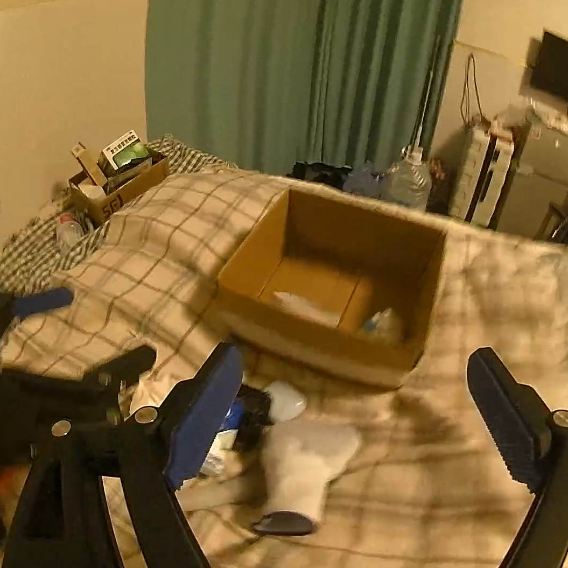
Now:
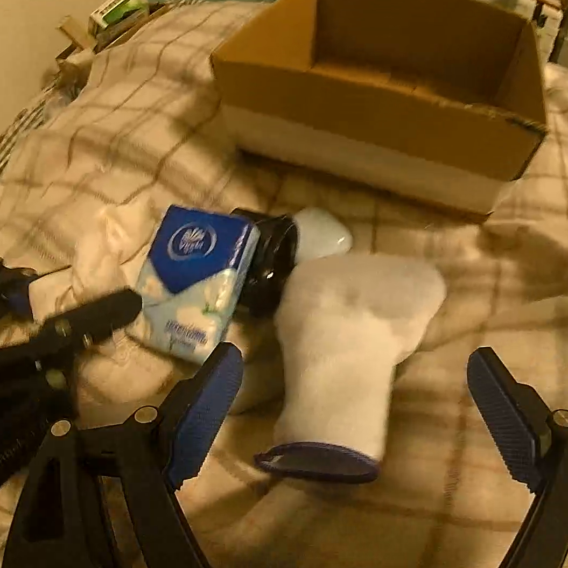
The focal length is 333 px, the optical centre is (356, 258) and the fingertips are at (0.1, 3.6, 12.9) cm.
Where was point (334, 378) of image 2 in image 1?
[293, 486]
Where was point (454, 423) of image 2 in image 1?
[357, 510]
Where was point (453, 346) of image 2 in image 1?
[361, 472]
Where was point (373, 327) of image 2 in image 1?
[315, 461]
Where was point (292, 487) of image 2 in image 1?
[270, 539]
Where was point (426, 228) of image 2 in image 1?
[353, 397]
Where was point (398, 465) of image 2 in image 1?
[327, 528]
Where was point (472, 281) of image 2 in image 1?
[379, 434]
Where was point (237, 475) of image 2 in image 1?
[238, 534]
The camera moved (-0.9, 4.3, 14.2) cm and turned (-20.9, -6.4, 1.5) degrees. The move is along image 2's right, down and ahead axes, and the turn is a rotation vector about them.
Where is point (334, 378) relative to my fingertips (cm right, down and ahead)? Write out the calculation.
In image 1: (293, 486)
Lens distortion: too large to triangulate
Depth by eye: about 12.6 cm
Right of the camera: about -0.9 cm
Down from the camera: about 4.8 cm
Offset = (right, down, depth) - fingertips = (-0.9, 4.8, 12.6) - (0.1, 3.6, 12.9) = (-1.0, 1.2, -0.3) cm
Between the fingers? maybe
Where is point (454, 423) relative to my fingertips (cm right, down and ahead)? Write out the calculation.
In image 1: (357, 510)
Lens distortion: too large to triangulate
Depth by eye: about 11.9 cm
Right of the camera: about 4.0 cm
Down from the camera: about 6.7 cm
Offset = (right, down, depth) - fingertips = (4.0, 6.7, 11.9) - (0.1, 3.6, 12.9) = (3.9, 3.1, -1.0) cm
Between the fingers? no
